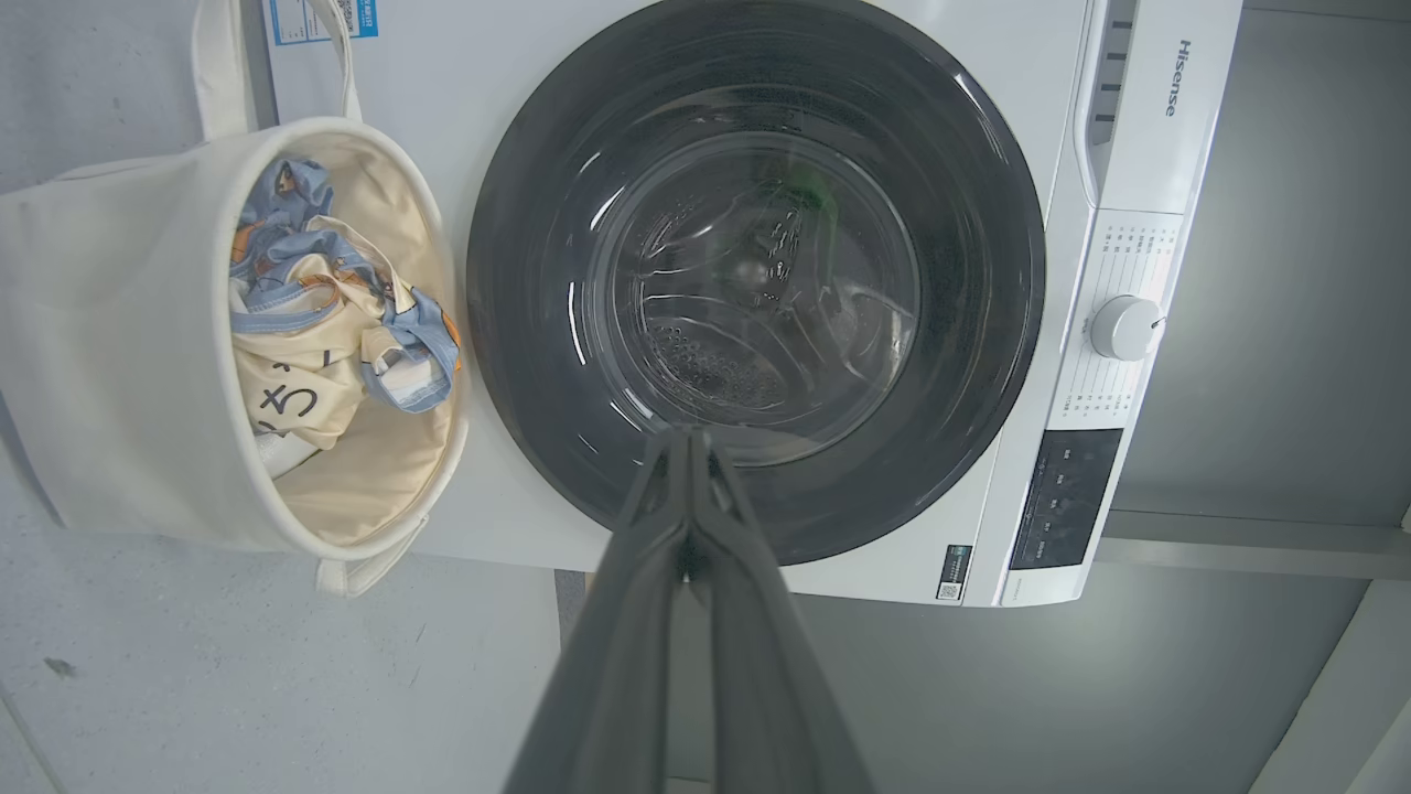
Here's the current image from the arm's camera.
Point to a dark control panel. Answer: (1065, 495)
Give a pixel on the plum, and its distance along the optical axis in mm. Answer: I can't answer that: there isn't a plum in the photo.
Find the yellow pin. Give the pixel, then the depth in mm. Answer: I can't spot any yellow pin.
